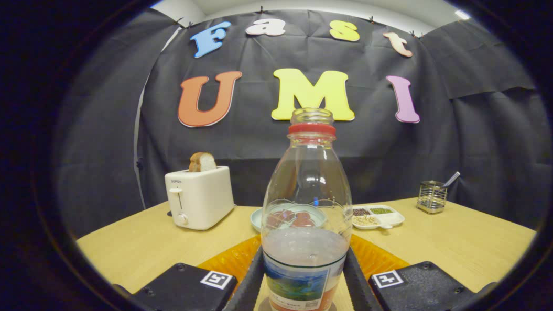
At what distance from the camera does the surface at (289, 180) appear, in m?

0.098m

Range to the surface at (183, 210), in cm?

34.7cm

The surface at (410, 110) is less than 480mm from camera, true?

No

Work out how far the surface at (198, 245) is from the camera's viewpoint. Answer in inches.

10.9in

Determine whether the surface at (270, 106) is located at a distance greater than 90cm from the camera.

No

